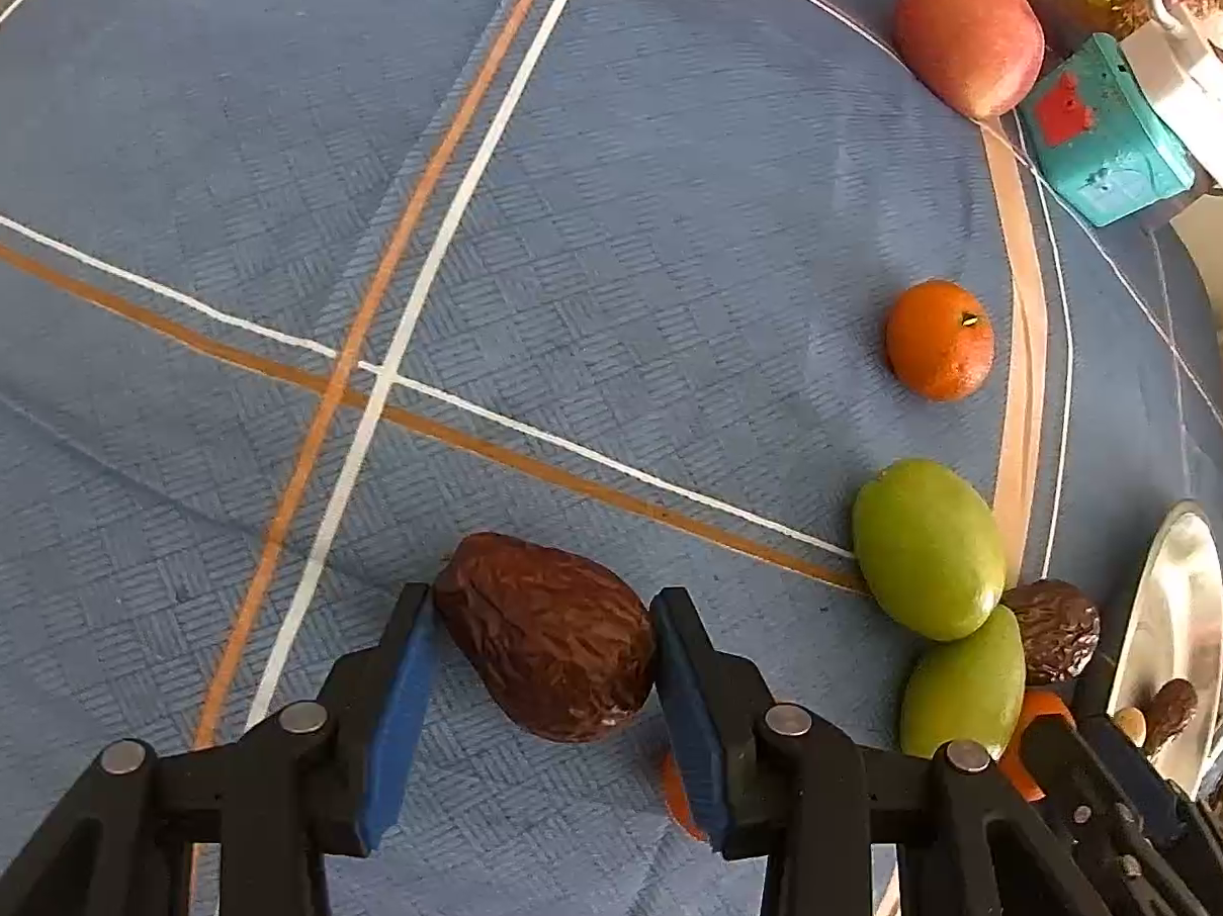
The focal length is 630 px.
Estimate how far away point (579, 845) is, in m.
0.124
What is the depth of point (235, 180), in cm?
13.5
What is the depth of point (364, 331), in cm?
13.6
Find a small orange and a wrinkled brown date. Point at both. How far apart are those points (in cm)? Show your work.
Small orange: at (940, 330), depth ≈ 15.0 cm
Wrinkled brown date: at (552, 631), depth ≈ 10.1 cm
Difference across the image ≈ 12.9 cm
Depth difference = 15.0 − 10.1 = 4.9 cm
Total distance = √(difference across the image² + depth difference²) = √(12.9² + 4.9²) = 13.8 cm
